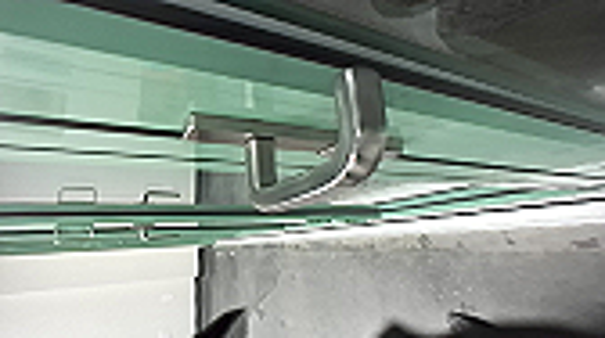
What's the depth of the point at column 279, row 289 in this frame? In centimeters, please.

261.1 centimeters

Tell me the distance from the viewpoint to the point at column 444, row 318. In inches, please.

49.9 inches

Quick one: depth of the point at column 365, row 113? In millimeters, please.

139 millimeters

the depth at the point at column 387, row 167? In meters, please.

0.401 meters

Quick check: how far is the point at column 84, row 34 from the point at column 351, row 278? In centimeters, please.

183.6 centimeters

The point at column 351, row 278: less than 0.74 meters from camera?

no

